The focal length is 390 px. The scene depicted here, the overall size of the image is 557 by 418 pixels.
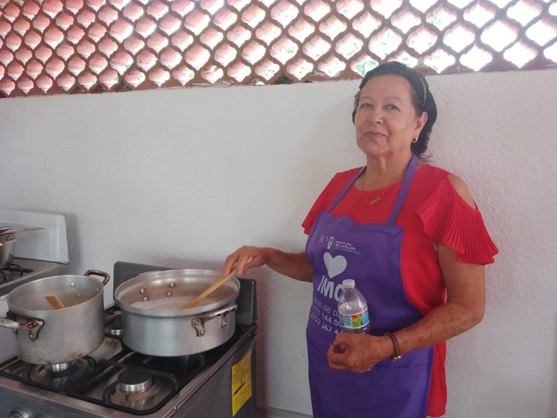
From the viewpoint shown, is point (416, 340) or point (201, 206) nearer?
point (416, 340)

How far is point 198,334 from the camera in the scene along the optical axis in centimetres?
93

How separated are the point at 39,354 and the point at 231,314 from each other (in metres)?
0.44

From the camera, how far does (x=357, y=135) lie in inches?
40.6

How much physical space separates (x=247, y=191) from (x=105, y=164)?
62 centimetres

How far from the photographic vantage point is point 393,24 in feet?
3.82

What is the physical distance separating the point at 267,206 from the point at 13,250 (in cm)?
102

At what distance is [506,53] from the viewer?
108cm

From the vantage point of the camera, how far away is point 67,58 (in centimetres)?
158

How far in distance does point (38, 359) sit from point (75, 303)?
22cm

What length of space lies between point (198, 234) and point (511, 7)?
119 centimetres

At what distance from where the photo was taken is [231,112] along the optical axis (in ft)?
4.39

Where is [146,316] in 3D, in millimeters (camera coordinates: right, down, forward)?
(-307, 250, 913)

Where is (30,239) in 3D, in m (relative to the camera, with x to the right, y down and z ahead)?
(-1.01, 0.12, 1.59)

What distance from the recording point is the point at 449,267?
0.87 meters

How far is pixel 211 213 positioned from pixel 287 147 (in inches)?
14.6

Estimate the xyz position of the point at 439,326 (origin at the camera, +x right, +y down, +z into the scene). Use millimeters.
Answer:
(349, 254, 851)

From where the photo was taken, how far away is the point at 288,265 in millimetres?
1197

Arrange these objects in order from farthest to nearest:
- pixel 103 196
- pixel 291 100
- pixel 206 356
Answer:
1. pixel 103 196
2. pixel 291 100
3. pixel 206 356

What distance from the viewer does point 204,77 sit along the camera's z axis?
1.38m

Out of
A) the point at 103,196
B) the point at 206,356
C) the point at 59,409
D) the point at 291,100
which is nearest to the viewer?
the point at 59,409

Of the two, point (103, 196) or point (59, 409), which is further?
point (103, 196)
